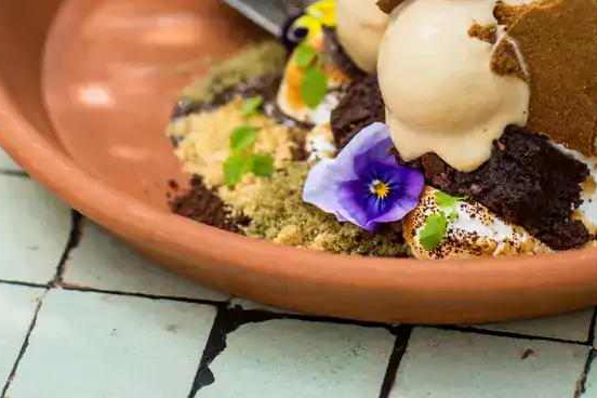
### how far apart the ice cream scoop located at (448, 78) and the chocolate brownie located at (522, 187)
3.8 cm

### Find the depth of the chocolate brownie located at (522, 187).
56.3 cm

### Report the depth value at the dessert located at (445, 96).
55.9 cm

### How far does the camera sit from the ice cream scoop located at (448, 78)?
55.8 cm

